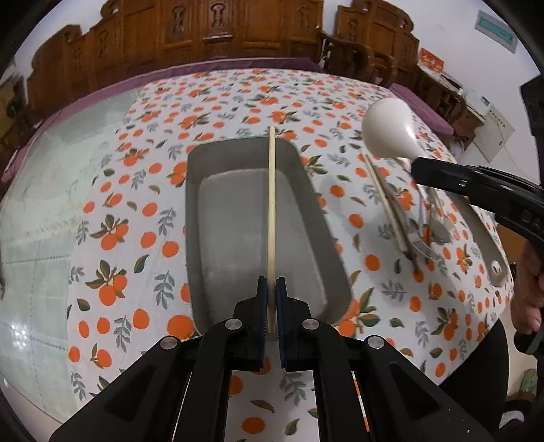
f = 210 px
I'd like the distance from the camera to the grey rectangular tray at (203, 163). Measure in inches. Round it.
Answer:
Estimated at 9 inches.
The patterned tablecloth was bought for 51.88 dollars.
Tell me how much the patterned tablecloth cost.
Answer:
The patterned tablecloth cost 51.88 dollars.
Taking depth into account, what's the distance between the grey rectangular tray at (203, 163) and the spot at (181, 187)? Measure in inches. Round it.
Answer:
My estimate is 2 inches.
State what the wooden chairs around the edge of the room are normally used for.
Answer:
They are normally used for sitting on.
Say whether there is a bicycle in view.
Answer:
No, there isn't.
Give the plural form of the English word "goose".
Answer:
The plural of "goose" is "geese".
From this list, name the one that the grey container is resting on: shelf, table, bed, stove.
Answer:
Table
